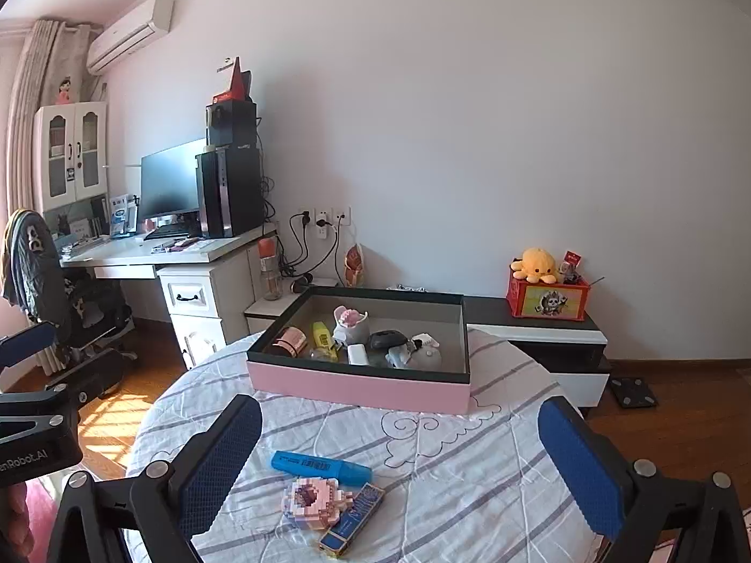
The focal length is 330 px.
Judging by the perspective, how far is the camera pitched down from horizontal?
20 deg
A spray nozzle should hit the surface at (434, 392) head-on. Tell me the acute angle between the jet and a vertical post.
86 deg
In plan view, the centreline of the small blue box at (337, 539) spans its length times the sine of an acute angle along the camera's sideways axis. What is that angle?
32 deg
